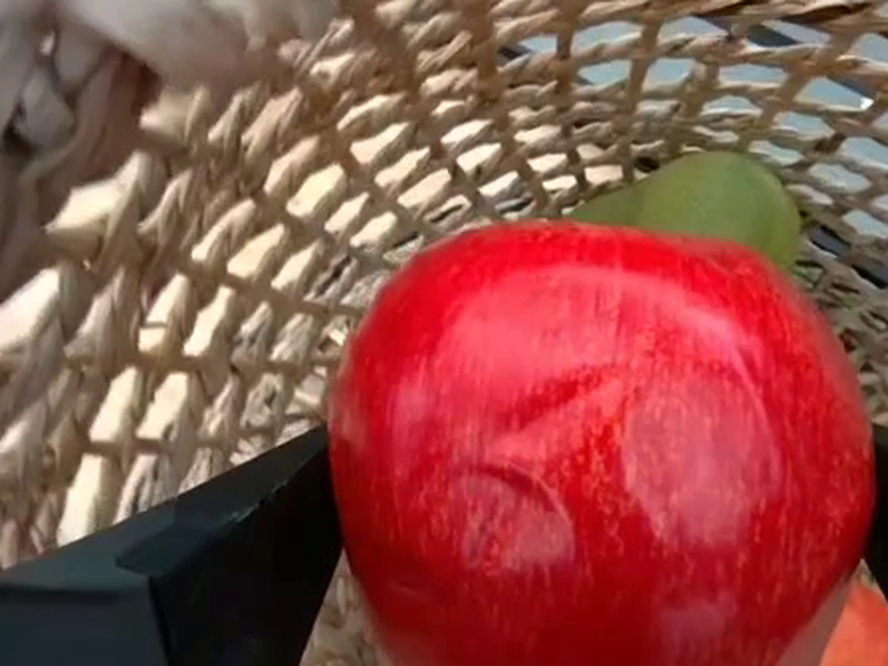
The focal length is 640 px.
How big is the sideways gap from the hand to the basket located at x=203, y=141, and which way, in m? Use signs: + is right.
-0.075
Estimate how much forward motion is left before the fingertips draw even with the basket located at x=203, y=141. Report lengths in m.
0.035
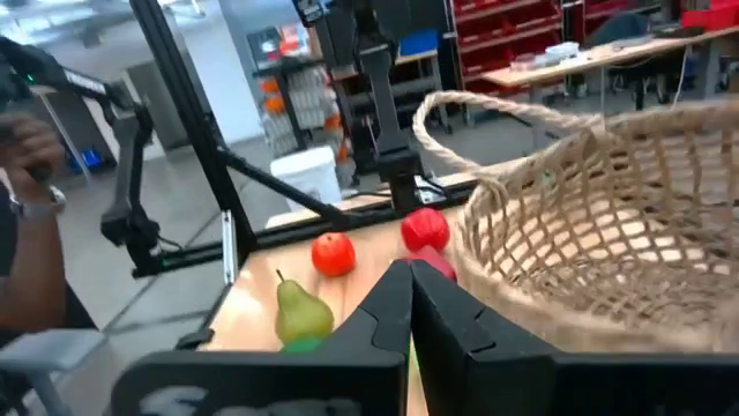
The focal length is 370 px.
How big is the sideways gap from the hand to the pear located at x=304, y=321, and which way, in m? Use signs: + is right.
-0.094
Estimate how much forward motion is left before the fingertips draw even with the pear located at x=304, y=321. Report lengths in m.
0.288
